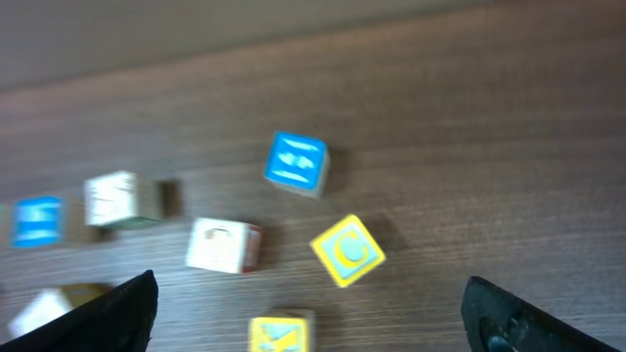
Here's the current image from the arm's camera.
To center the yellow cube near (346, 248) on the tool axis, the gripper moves 20 millimeters right and 38 millimeters down.
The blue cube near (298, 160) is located 105 millimeters from the end effector's fingertips.
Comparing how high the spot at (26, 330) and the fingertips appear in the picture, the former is lower.
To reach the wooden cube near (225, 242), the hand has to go left.
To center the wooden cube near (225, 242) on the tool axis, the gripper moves 50 millimeters left and 41 millimeters down.
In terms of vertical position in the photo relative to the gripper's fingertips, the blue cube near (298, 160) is further up.
